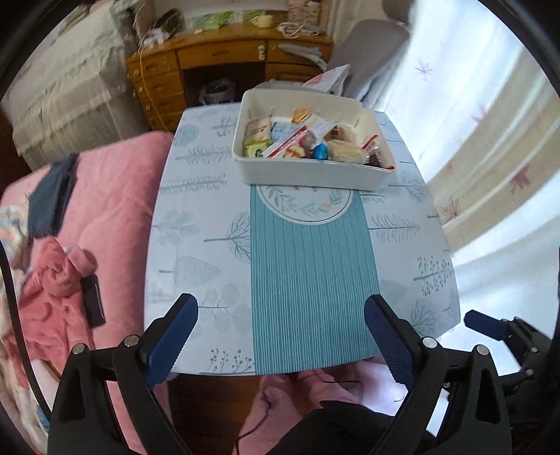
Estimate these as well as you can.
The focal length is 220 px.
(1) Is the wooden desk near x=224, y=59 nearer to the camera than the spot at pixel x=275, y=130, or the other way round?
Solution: The spot at pixel x=275, y=130.
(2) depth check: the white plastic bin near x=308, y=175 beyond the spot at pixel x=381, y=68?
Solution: No.
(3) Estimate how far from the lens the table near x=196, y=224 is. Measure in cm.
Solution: ~39.1 centimeters.
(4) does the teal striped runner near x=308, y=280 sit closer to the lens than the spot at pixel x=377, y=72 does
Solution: Yes.
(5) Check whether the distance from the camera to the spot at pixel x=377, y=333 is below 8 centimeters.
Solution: No.
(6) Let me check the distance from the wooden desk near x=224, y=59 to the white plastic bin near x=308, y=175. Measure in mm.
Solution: ~1034 millimeters.
